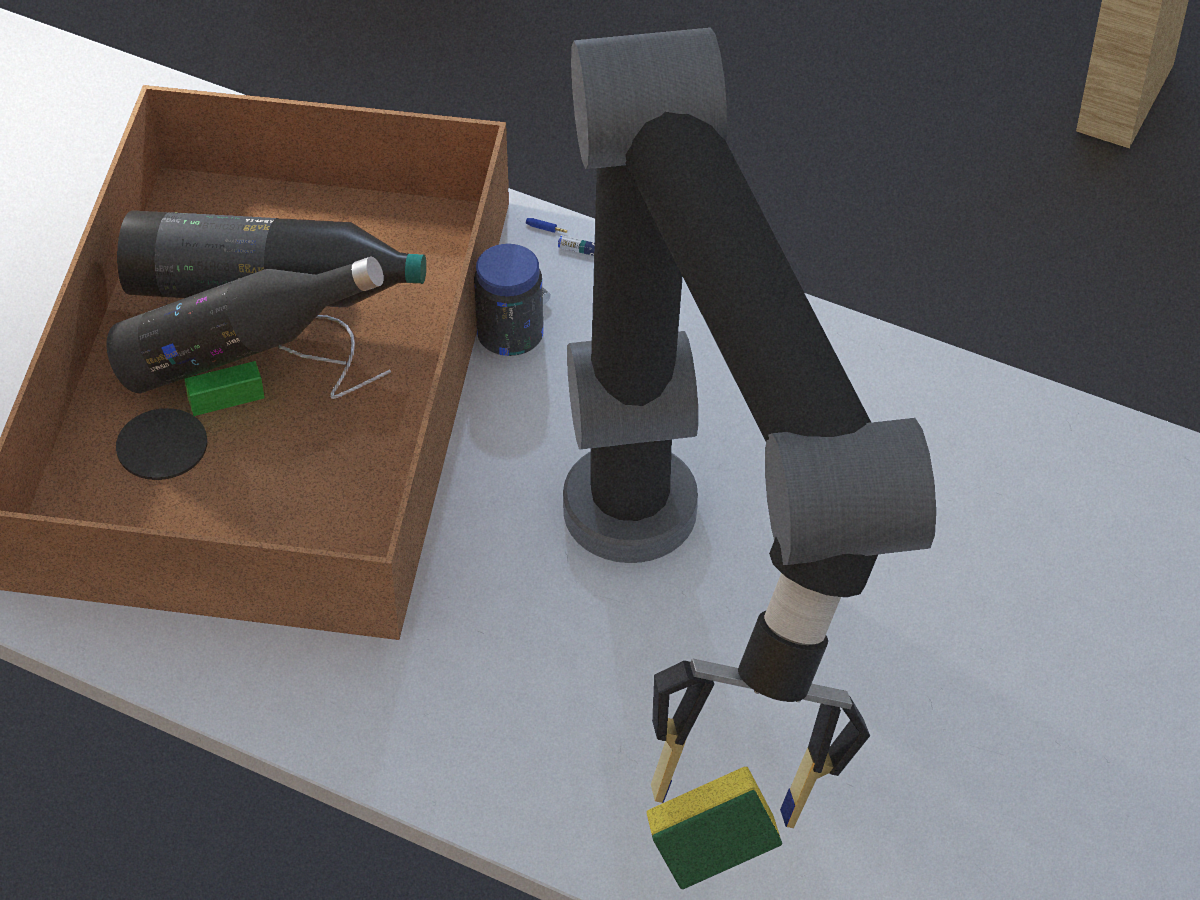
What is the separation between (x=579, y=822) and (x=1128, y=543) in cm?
62.4

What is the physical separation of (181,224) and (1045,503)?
921 mm

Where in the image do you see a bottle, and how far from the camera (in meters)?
(228, 323), 2.444 meters

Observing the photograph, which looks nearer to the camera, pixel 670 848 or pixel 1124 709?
pixel 670 848

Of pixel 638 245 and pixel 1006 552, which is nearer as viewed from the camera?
pixel 638 245

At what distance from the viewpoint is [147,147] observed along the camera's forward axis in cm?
271.1

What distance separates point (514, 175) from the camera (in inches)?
143.37

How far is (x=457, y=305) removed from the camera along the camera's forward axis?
2475mm

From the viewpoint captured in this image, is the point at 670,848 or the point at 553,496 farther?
the point at 553,496

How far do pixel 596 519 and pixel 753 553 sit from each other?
0.519 feet

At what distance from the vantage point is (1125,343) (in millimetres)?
3426

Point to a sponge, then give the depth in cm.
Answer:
(713, 828), 196.8 cm

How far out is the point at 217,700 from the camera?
2314mm

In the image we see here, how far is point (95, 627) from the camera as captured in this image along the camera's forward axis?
93.22 inches

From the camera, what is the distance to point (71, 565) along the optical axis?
2346 mm

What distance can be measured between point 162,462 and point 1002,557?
0.841m

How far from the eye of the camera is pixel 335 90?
376.1cm

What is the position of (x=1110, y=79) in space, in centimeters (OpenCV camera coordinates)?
(74.2, -53.8, 359.8)

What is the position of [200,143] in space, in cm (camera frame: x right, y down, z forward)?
(-44.1, -33.8, 273.4)
